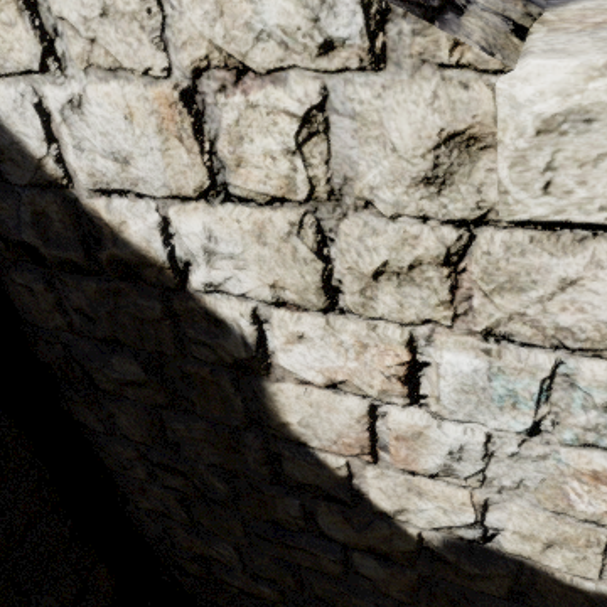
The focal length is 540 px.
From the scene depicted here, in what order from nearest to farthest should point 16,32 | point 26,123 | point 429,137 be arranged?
point 429,137 → point 16,32 → point 26,123

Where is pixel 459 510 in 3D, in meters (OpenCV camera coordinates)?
(0.73, 0.97, 2.73)

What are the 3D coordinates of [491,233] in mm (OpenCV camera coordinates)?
(567, -221, 1694)

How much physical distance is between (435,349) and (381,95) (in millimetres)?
995

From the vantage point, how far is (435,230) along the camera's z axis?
1747mm

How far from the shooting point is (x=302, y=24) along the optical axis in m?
1.44

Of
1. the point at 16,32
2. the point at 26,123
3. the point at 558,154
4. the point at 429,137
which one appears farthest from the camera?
the point at 26,123

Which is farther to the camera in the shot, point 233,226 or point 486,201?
point 233,226

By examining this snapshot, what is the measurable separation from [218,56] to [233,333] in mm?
1225

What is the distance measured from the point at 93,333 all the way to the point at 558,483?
2.28 meters

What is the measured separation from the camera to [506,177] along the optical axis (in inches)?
60.9

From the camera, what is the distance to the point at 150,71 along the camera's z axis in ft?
5.50

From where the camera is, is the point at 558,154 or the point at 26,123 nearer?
the point at 558,154

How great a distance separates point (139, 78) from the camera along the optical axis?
5.60 ft

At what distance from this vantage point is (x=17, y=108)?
1.96m

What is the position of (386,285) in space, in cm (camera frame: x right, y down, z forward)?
(29, -7, 196)

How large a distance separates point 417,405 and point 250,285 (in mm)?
858

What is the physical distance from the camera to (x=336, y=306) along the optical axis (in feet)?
6.92

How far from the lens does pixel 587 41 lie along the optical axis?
1426mm

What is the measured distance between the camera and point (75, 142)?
6.49 ft

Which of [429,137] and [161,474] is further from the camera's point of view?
[161,474]

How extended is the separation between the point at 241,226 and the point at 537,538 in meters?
1.99

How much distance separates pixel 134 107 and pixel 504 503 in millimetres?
2294
